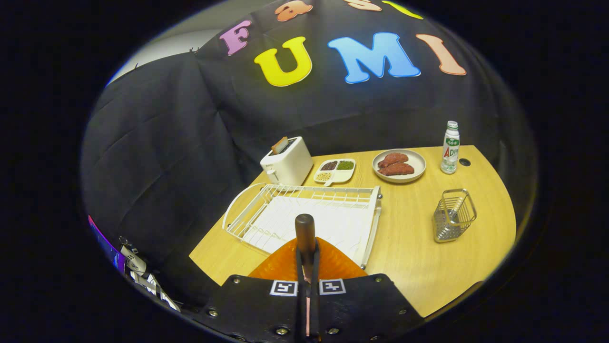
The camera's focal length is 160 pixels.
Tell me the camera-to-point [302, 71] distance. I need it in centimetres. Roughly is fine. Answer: ~55 centimetres
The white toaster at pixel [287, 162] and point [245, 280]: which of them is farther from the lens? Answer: the white toaster at pixel [287, 162]
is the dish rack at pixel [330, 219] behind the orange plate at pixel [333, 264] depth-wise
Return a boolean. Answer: true
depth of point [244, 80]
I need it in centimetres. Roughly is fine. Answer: ~63 centimetres
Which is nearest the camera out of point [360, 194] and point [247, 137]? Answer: point [360, 194]
